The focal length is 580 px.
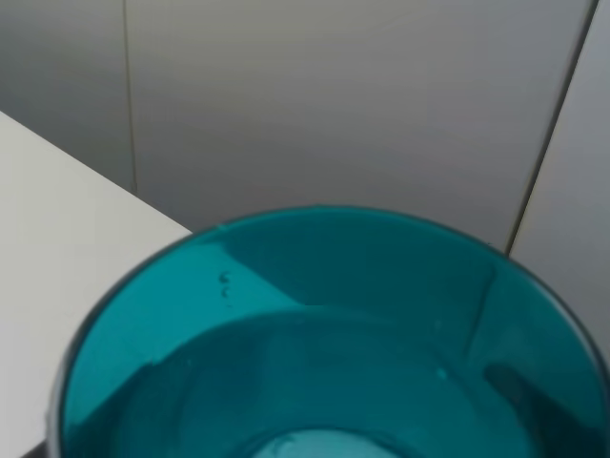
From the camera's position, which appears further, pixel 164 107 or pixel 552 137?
pixel 164 107

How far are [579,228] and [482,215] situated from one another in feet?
0.203

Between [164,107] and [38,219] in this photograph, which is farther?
[164,107]

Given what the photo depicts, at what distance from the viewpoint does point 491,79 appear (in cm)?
35.8

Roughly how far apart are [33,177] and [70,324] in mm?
151

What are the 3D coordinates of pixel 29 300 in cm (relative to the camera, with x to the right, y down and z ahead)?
(-15.3, 3.8, 32.2)

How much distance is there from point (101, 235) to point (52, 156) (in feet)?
0.341

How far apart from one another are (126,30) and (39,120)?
192 millimetres

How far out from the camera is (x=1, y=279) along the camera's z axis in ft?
1.091

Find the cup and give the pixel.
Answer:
[324,334]

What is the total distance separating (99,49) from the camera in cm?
52.8

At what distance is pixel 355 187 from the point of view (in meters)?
0.453

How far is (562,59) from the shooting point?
13.04 inches

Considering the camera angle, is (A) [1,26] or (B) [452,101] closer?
(B) [452,101]

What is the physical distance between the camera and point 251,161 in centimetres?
49.8

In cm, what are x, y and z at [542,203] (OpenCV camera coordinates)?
(15.1, -1.7, 37.6)

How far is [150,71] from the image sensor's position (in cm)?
50.8

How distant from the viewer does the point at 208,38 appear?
0.458 meters
